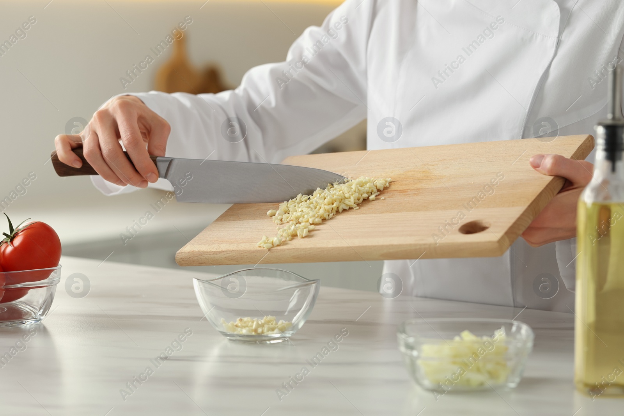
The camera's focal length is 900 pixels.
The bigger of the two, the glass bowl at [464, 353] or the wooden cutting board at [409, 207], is the wooden cutting board.
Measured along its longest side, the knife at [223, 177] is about 33.0 cm.
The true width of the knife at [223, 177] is 4.8 cm.
